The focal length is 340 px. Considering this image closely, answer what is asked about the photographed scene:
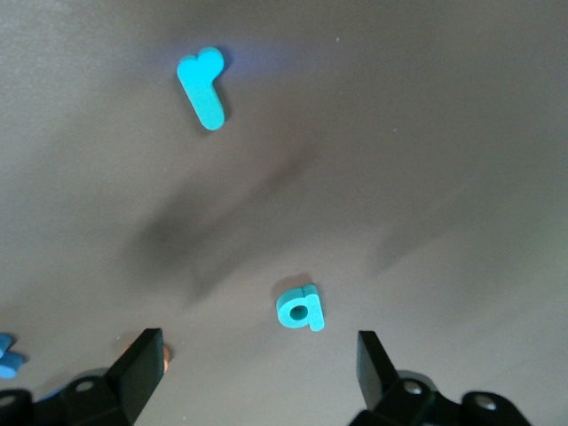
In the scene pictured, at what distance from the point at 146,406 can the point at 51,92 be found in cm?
19.6

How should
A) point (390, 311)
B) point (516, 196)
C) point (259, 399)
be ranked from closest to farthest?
point (516, 196)
point (390, 311)
point (259, 399)

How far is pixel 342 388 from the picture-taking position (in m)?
0.255

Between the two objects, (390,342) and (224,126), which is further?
(390,342)

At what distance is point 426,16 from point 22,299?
213 millimetres

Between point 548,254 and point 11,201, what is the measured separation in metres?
0.292

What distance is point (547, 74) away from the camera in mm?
152

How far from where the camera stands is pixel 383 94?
142mm

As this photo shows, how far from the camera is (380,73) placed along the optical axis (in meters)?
0.137

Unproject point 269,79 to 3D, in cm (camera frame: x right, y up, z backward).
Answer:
(-0.6, 5.1, -13.0)

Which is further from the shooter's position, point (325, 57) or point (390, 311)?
point (390, 311)

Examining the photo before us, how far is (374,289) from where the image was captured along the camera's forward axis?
0.204m

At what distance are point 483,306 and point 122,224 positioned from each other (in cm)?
23.3

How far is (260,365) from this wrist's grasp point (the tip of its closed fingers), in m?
0.068

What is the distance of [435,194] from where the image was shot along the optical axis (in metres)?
0.175

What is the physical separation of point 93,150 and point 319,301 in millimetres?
132

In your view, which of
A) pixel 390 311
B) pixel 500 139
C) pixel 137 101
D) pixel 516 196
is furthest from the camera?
pixel 390 311

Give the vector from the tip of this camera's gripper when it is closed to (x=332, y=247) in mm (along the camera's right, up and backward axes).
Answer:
(35, 43, -16)

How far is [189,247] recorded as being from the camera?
162 millimetres

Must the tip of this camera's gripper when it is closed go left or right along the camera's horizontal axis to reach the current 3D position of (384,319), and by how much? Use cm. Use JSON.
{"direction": "right", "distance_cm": 7.4}

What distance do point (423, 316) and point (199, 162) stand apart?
0.584 ft

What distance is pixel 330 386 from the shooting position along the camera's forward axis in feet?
0.820

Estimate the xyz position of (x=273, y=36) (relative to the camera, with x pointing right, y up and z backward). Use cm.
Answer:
(-0.4, 6.4, -12.3)

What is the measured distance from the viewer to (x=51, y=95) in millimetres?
118

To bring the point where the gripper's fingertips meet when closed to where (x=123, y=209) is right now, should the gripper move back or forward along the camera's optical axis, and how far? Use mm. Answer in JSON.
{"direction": "back", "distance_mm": 18}

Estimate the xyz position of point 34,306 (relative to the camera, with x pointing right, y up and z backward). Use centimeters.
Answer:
(-12.0, -4.4, -16.2)

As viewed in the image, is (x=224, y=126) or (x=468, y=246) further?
(x=468, y=246)
